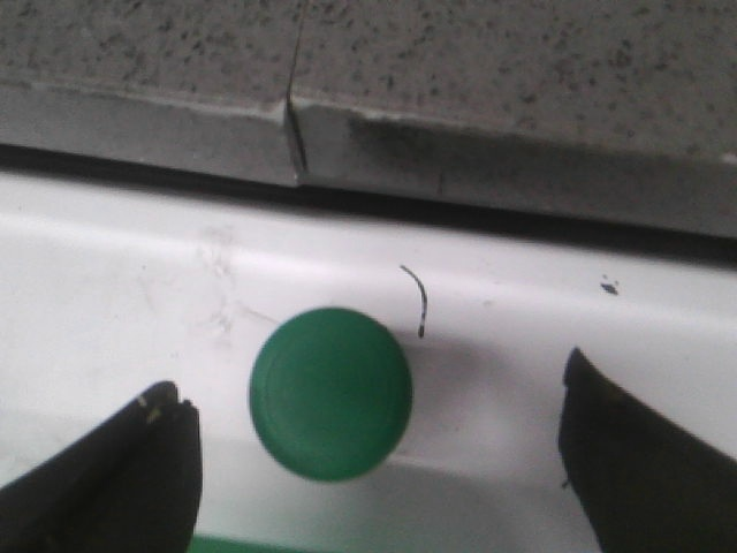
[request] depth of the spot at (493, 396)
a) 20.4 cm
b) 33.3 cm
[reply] a
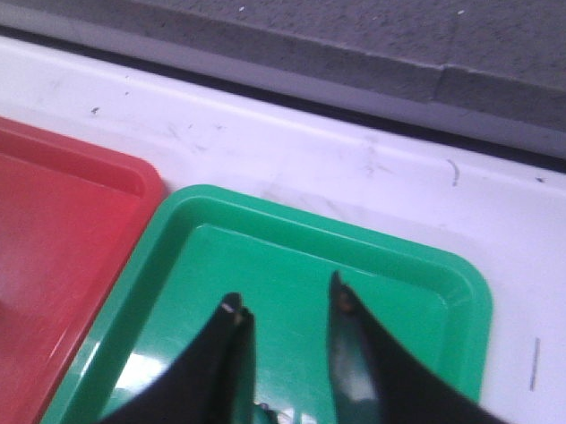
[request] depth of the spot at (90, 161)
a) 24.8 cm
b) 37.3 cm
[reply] b
